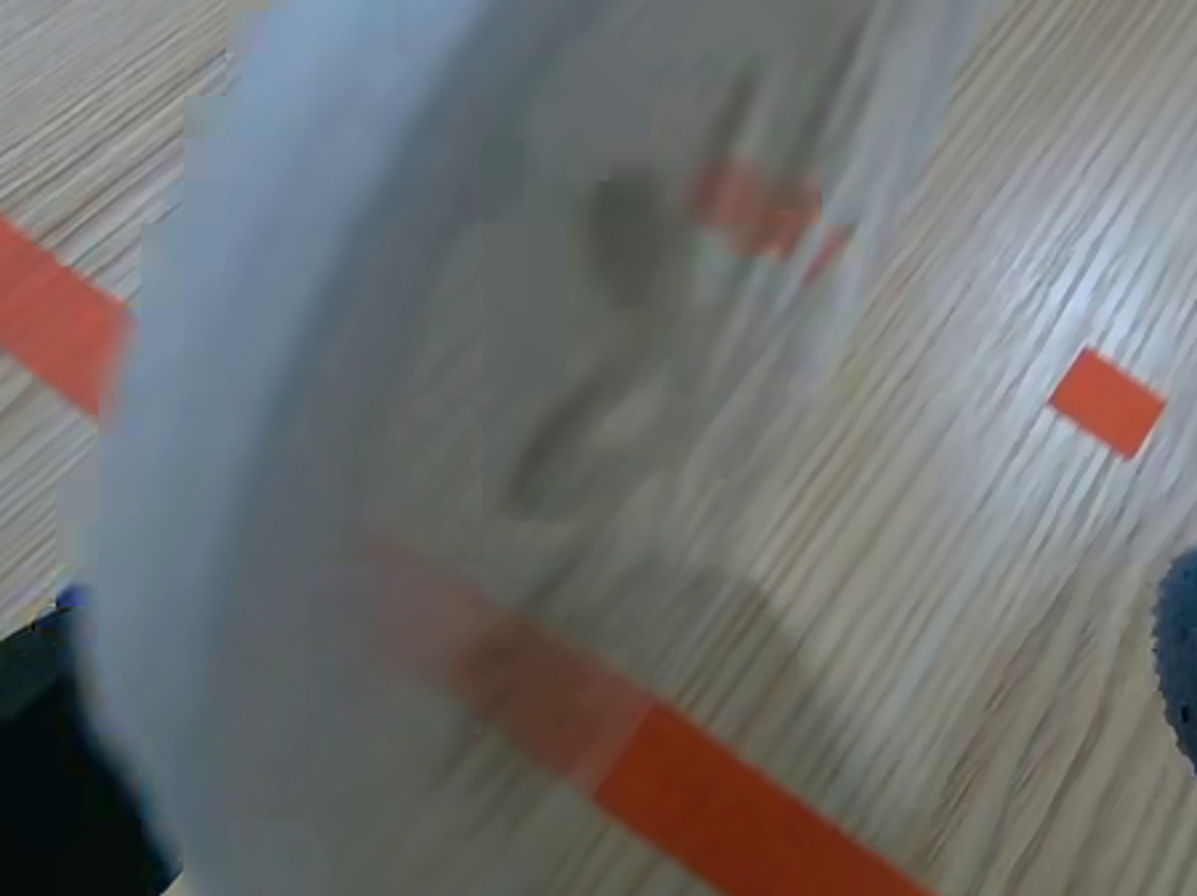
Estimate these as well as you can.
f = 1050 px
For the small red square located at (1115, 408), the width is 2 centimeters.
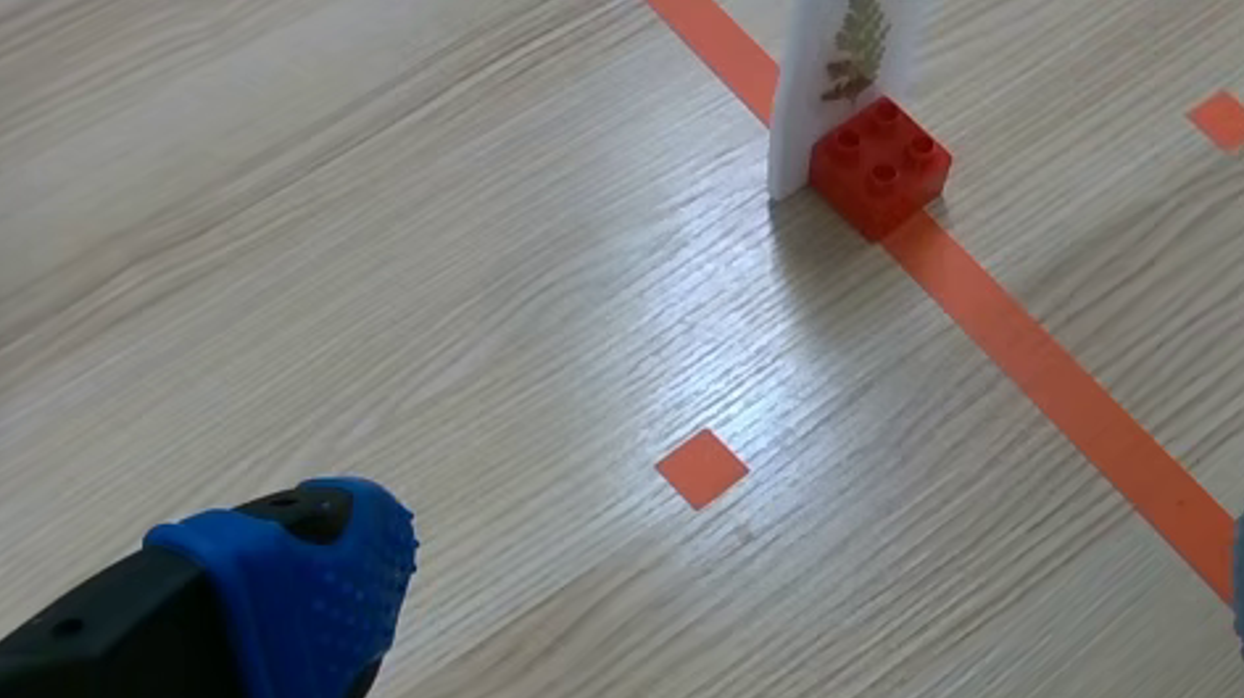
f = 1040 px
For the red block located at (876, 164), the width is 4 centimeters.
